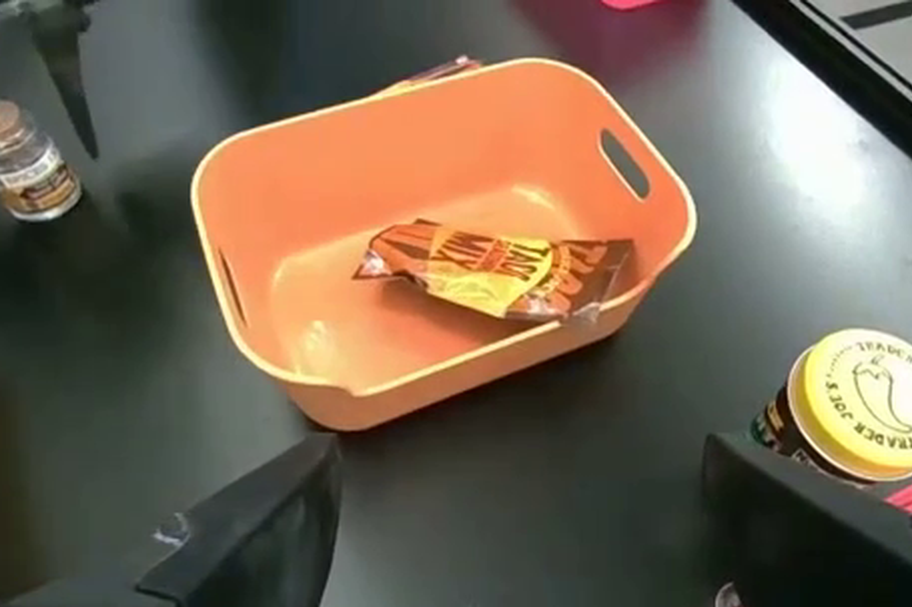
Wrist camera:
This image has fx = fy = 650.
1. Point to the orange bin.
379,165
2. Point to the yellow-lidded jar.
864,407
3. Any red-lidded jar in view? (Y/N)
N
